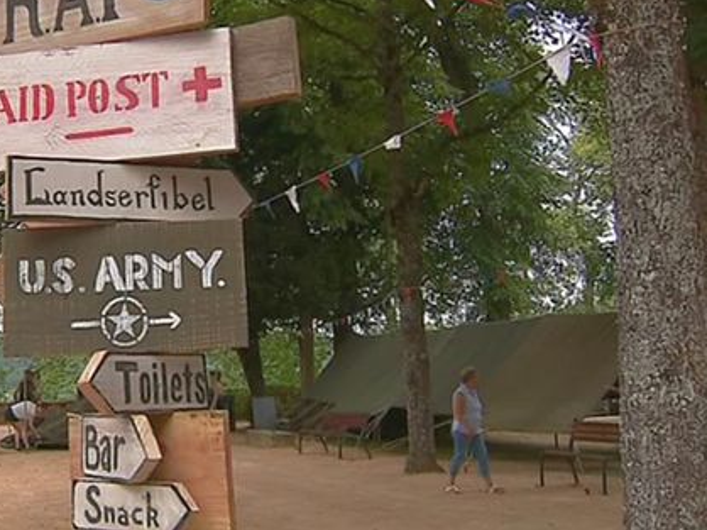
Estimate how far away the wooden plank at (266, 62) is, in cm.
472.3
